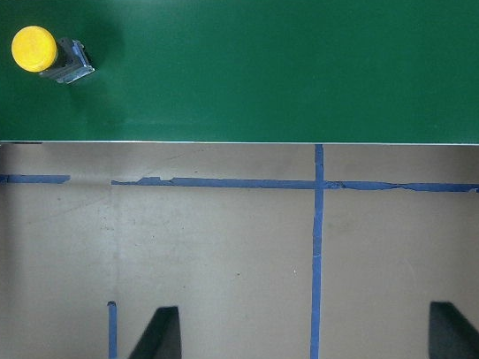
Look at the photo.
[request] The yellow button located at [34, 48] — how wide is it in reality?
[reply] About 3.8 centimeters
